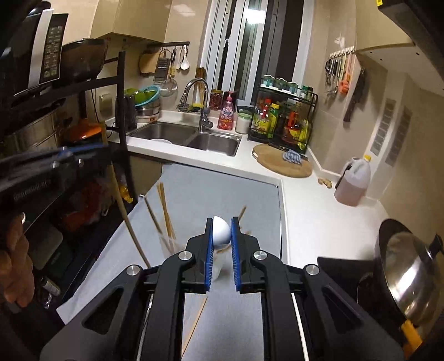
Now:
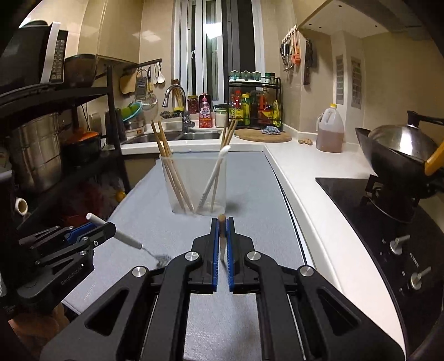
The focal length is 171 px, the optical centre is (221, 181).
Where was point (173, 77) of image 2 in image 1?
[200, 65]
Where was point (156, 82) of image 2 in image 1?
[179, 67]
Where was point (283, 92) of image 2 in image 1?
[317, 112]
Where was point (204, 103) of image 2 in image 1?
[228, 103]
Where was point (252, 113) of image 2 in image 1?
[277, 127]
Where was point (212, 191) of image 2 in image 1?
hidden
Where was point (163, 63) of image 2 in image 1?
[190, 47]
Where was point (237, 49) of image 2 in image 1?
[277, 48]
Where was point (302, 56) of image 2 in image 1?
[352, 87]
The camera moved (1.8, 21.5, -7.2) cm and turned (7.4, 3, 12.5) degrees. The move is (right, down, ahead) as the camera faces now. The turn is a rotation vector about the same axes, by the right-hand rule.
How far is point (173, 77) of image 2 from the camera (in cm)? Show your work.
Same point in image 1: (200, 65)
Lens distortion: too large to triangulate
Depth by eye ≈ 123.1 cm
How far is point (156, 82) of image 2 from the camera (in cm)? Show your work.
Same point in image 1: (179, 67)
Lens distortion: too large to triangulate
Depth by eye ≈ 118.9 cm
